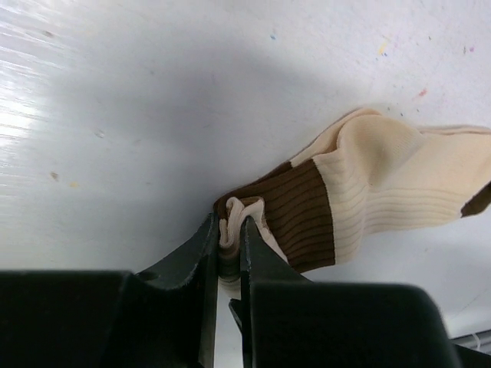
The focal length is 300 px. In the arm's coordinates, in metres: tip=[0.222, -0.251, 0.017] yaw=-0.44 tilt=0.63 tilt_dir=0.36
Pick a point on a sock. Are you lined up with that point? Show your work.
Sock: at (376, 174)
Going straight down, the gripper lands at: (232, 221)
Offset right in the picture ≈ 0.092 m
Offset up in the picture ≈ 0.011 m
Picture right, in the arm's axes = (cos(yaw), sin(yaw)) = (cos(-0.44), sin(-0.44)) = (0.905, -0.426)
Picture up, in the arm's axes = (-sin(yaw), cos(yaw)) = (0.426, 0.905)
Move = offset right × picture right + offset up × picture up = 0.092 × (0.905, -0.426) + 0.011 × (0.426, 0.905) = (0.088, -0.029) m
New position = tip + move = (0.222, -0.251) + (0.088, -0.029) = (0.310, -0.280) m
Length of the move = √(0.088² + (-0.029)²) = 0.093 m
Lined up (within 0.02 m)? 0.093 ≥ 0.02, so no
